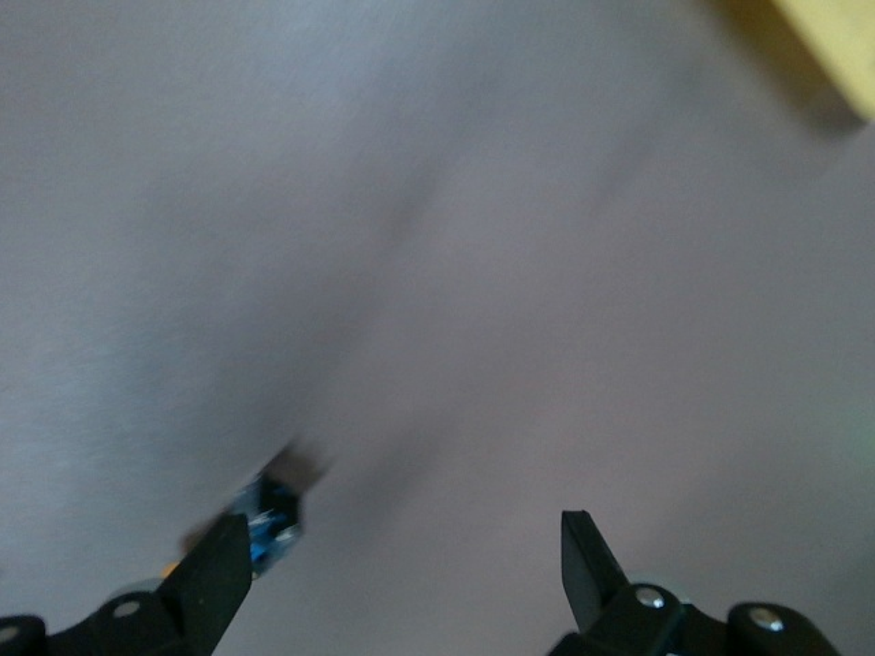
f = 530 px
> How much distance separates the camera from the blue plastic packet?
around 0.270 m
